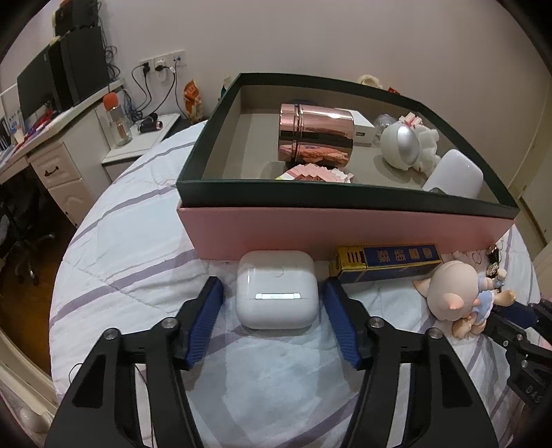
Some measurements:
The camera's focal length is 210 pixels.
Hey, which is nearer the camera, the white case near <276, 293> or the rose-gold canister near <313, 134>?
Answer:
white case
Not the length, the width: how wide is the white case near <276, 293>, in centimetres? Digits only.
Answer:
3.9
